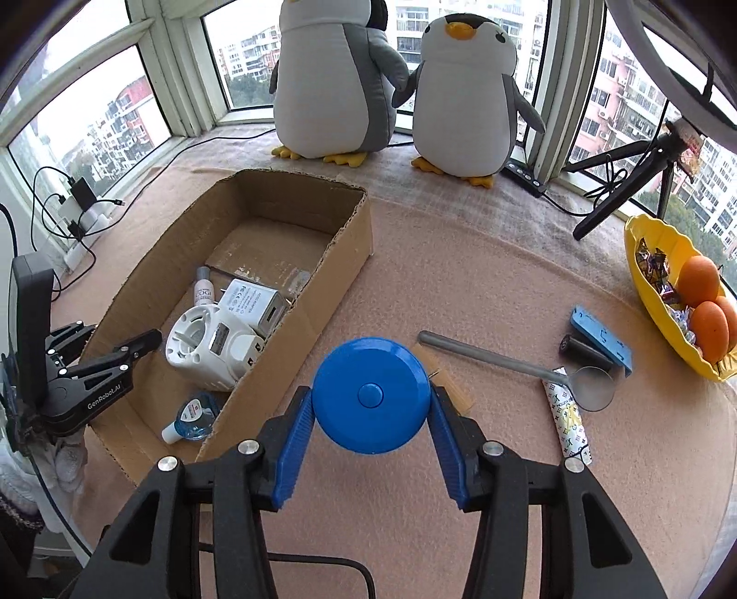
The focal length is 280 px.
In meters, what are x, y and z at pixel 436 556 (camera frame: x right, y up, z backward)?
(0.043, -0.154, -0.134)

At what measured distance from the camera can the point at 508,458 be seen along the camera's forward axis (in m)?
0.068

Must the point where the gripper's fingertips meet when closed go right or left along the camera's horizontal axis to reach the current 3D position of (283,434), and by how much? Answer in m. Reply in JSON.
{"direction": "left", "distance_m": 0.029}

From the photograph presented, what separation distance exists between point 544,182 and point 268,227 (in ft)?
1.169

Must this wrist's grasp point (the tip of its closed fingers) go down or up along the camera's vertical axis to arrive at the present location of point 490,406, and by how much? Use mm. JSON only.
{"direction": "down", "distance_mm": 25}

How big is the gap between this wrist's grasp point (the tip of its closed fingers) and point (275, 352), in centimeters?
6.2

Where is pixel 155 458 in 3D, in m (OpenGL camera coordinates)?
(-0.160, -0.103, -0.148)

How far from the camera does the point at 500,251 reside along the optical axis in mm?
247

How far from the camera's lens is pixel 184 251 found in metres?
0.232

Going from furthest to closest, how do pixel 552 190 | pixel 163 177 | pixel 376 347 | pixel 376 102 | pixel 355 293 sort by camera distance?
pixel 163 177
pixel 552 190
pixel 376 102
pixel 355 293
pixel 376 347

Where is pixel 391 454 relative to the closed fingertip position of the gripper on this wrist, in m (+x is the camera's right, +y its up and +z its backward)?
(0.013, -0.052, -0.043)

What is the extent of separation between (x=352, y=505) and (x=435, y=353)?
0.122 meters

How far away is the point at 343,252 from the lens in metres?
0.190

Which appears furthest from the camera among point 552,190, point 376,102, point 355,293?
point 552,190

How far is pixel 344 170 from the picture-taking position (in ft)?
1.080

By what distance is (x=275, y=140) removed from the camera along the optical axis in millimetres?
402

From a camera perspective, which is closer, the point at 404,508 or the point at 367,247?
the point at 404,508

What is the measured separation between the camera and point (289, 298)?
0.225 metres

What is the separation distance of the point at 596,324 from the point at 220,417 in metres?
0.294

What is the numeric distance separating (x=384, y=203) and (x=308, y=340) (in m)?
0.176

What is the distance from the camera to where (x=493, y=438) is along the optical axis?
171mm

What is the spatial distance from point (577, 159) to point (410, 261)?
32.1 centimetres

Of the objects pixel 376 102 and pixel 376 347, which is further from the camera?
pixel 376 102

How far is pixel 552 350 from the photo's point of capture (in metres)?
0.198

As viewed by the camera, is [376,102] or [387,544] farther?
[376,102]

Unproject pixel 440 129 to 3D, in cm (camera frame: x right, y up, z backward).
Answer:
(7.9, 21.2, -25.9)

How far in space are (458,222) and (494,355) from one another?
14.8 cm
